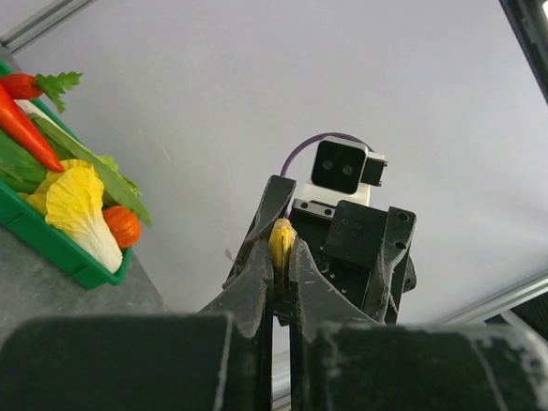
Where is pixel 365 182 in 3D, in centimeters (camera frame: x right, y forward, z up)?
(7.8, 30.9, 2.0)

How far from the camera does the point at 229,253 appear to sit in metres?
0.858

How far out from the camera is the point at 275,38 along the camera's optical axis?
77.2cm

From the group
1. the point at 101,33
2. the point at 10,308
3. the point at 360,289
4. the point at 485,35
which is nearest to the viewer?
the point at 360,289

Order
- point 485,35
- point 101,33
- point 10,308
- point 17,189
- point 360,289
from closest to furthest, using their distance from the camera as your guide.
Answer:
1. point 360,289
2. point 10,308
3. point 17,189
4. point 485,35
5. point 101,33

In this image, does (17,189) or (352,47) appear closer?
(17,189)

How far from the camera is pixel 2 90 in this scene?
55.2 cm

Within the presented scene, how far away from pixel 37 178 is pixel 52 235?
0.095 metres

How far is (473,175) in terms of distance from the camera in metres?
0.795

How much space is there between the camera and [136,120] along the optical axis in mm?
820

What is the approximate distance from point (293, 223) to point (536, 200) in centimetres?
75.7

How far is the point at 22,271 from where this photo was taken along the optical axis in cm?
54.5

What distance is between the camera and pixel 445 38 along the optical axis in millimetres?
746

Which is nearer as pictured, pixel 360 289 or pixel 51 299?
pixel 360 289

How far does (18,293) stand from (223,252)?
0.413 meters

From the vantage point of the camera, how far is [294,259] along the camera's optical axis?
0.401 feet

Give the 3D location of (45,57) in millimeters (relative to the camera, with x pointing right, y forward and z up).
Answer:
(-500, 816, 324)

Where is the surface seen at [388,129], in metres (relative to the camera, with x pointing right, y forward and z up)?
(0.248, 0.789, 0.166)

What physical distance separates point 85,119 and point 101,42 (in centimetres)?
16.9

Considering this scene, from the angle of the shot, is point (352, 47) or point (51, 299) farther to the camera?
point (352, 47)

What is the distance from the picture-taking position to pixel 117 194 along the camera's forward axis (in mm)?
696

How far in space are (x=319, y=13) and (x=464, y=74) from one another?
1.092 feet

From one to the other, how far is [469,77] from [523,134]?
0.567 ft
